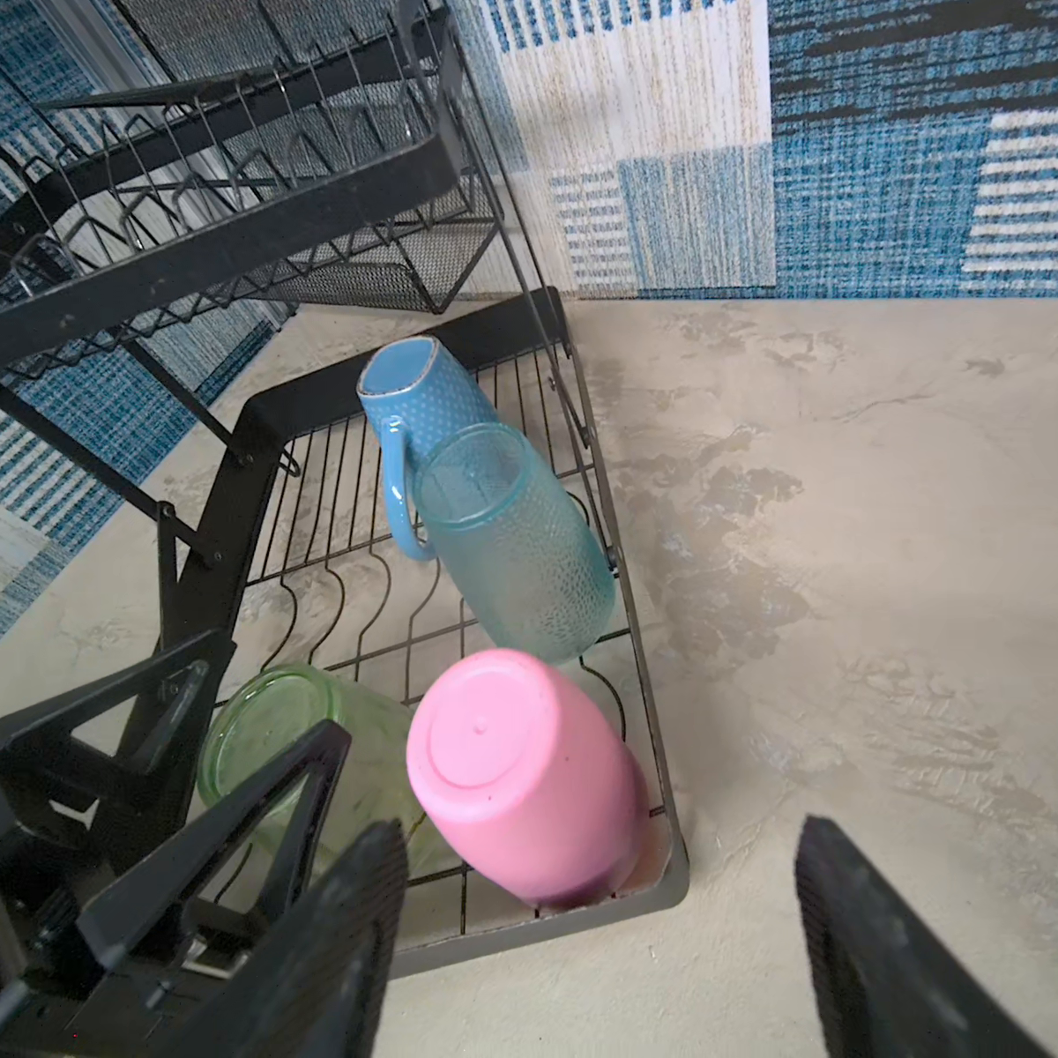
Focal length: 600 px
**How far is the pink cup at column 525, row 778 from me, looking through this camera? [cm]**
Its depth is about 20.1 cm.

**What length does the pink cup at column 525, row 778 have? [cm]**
I'd put the pink cup at column 525, row 778 at 11.5 cm.

